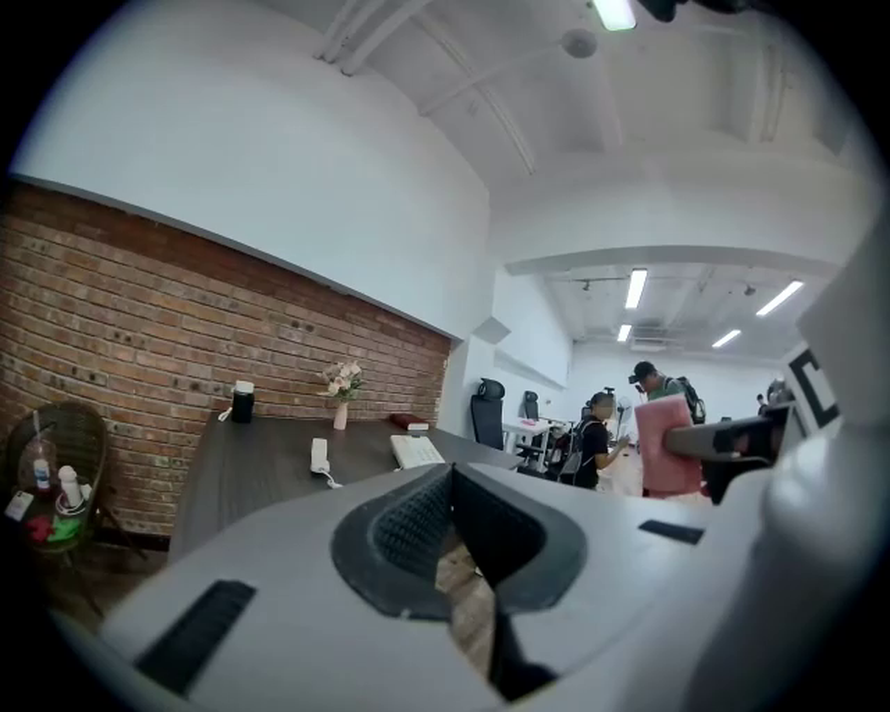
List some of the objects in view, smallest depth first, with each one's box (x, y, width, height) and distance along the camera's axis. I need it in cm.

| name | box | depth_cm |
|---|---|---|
| white power strip | [310, 438, 32, 50] | 48.2 |
| white keyboard | [391, 435, 54, 34] | 69.9 |
| flower vase | [334, 400, 15, 31] | 90.3 |
| black office chair | [470, 378, 35, 73] | 161.6 |
| black office chair | [523, 391, 17, 30] | 314.2 |

